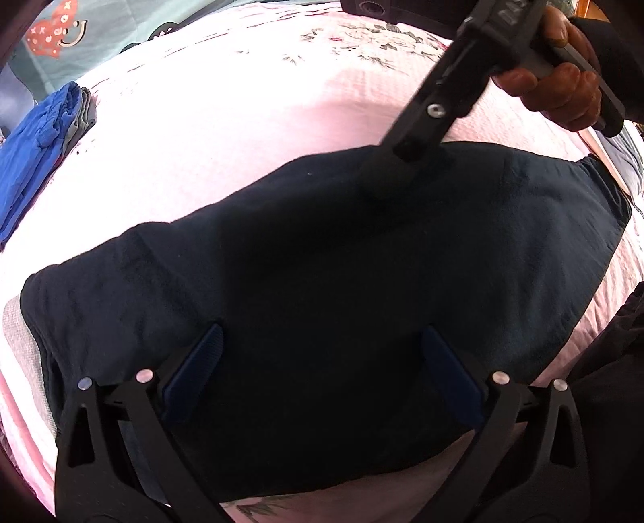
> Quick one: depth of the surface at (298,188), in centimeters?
12.2 cm, roughly.
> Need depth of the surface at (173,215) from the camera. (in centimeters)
The depth is 13.5 cm.
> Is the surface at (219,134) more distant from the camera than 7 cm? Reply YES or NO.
YES.
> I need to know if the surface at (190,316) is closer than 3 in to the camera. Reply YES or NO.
NO.
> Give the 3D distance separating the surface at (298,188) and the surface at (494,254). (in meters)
Roughly 0.117 m in a straight line.
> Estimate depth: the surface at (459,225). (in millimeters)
That's 124 mm.
